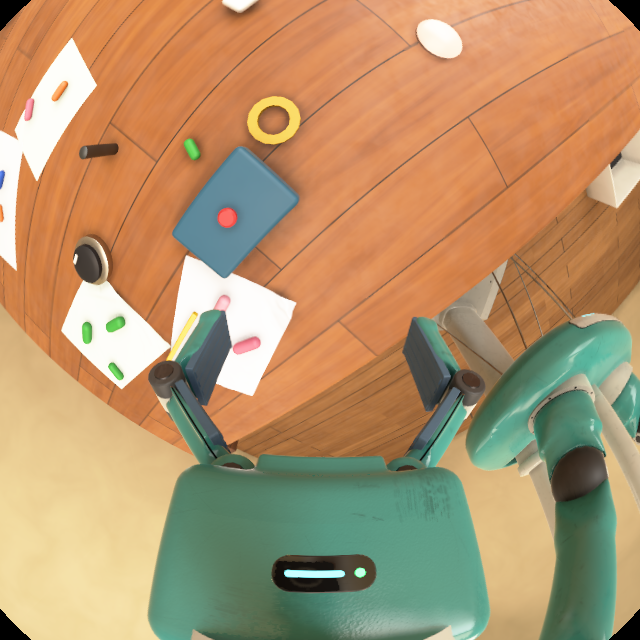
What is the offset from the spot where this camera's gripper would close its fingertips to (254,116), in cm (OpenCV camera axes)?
(-8.2, -26.3, 11.4)

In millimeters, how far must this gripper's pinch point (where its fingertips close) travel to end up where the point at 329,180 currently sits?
261

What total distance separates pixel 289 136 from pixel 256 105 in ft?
0.207

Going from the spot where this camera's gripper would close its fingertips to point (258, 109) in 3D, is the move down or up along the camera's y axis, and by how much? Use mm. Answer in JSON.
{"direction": "up", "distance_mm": 270}

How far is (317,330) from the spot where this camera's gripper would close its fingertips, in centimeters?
31.6

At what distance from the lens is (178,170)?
0.950 ft

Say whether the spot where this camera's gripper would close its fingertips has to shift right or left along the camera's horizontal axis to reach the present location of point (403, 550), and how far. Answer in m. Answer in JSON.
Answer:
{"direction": "right", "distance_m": 0.017}

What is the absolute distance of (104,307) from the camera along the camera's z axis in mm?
411

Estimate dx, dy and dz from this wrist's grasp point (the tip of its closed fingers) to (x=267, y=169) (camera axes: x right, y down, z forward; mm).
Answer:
(-63, -190, 140)

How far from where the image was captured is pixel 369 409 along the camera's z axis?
1730mm

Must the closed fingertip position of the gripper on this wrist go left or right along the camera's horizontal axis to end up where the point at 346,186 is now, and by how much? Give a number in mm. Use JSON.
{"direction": "right", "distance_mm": 36}

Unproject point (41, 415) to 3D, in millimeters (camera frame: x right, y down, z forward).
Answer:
(-1797, 616, 889)

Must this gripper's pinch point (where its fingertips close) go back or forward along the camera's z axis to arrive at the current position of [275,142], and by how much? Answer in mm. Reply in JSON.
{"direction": "forward", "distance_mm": 136}

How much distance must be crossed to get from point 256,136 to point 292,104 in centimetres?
6.2

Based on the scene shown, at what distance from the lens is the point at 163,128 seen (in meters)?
0.249

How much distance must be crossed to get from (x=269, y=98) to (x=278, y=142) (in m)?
0.064

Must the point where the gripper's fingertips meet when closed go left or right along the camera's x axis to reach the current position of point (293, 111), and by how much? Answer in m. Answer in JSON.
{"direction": "left", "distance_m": 0.032}

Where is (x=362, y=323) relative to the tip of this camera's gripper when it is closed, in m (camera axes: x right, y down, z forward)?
(0.074, 0.000, 0.309)

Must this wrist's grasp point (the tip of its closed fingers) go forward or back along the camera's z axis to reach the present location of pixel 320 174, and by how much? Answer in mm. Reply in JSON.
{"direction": "forward", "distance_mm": 171}

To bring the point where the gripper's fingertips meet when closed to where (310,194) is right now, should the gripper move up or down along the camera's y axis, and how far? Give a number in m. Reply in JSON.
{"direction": "up", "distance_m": 0.176}
